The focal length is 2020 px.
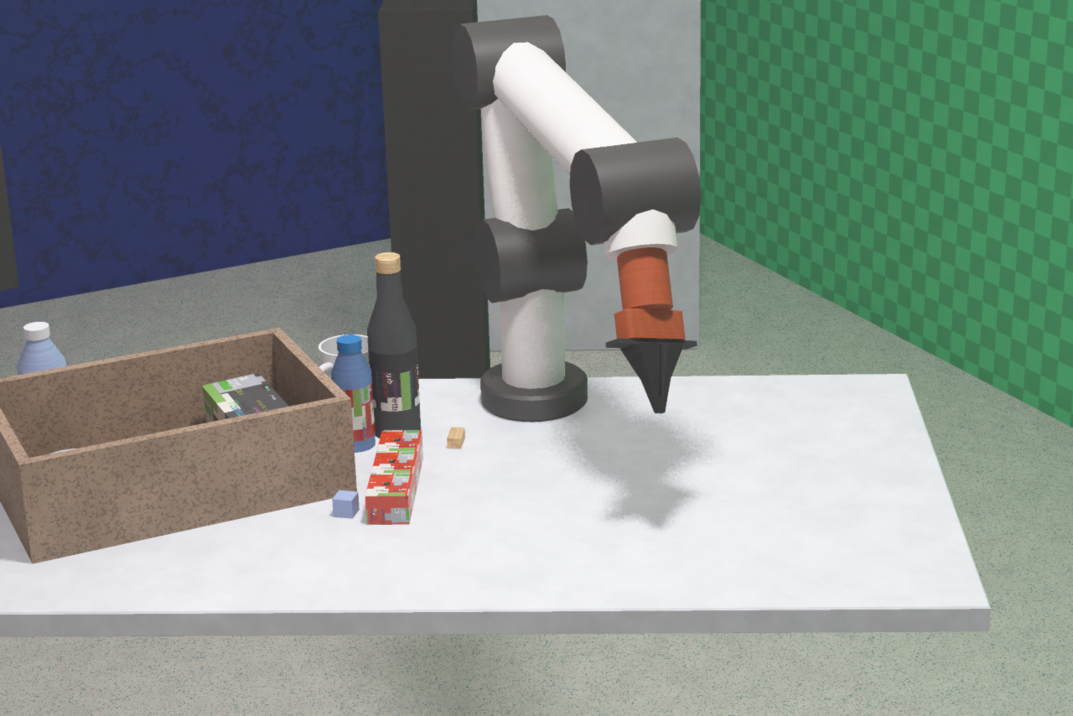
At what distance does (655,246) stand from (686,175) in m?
0.08

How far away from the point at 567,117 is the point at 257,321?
339.8 centimetres

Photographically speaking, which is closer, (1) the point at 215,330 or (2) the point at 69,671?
(2) the point at 69,671

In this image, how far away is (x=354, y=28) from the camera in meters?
5.96

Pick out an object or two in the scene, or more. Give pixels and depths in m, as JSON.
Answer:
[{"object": "bottle", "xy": [392, 352], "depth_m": 2.461}]

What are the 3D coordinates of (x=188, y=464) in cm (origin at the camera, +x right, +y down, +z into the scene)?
(-39.0, 12.0, 226.4)

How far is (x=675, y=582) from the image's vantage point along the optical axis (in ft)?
7.04

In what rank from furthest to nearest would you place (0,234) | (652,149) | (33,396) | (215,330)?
(215,330)
(0,234)
(33,396)
(652,149)

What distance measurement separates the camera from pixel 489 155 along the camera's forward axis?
98.50 inches

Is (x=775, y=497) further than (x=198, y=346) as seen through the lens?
No

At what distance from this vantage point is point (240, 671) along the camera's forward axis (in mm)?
3851

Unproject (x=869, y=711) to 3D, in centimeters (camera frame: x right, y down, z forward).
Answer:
(60.3, 64.0, 366.3)

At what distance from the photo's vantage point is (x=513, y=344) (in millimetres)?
2545

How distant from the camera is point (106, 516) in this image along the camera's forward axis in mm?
2243

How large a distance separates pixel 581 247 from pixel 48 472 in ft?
2.33

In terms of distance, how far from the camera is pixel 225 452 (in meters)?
2.28

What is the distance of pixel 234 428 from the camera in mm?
2274

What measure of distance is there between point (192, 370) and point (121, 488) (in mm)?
291
